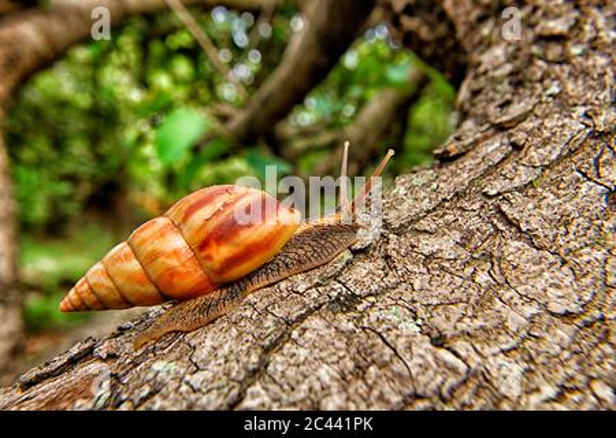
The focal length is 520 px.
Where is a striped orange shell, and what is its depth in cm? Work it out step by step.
Pixel: (186, 251)
Opposite edges: (60, 305), (293, 210)
Size in pixels = sqrt((293 - 60)**2 + (305 - 210)**2) = 252 px
Real size ~ 6.3 cm
Distance from the camera = focal length * real size / size in pixels = 520 * 6.3 / 252 = 13.0 cm
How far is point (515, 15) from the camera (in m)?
0.163
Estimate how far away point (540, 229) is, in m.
0.119
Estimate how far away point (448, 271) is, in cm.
11.6
